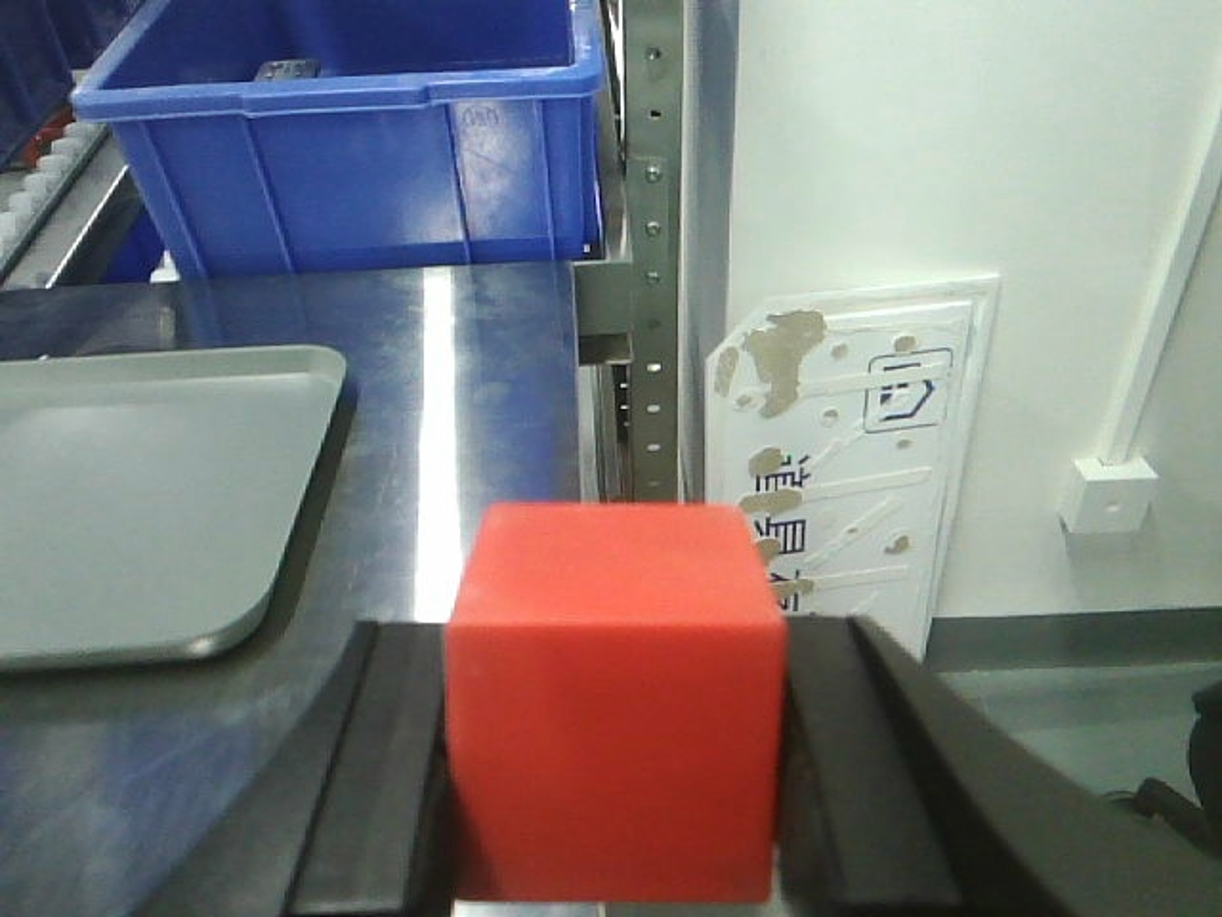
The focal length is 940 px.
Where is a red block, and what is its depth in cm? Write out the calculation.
Pixel: (617, 631)
Edges: (447, 703), (779, 703)
Size in pixels = 779 - 447 = 332 px
Real size: about 3.3 cm
Distance from the camera = focal length * real size / size in pixels = 940 * 3.3 / 332 = 9.3 cm
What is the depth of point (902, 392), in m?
1.052
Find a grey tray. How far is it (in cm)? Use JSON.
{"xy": [155, 469], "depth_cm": 50.1}
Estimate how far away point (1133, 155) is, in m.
0.926
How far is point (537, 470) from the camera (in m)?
0.498
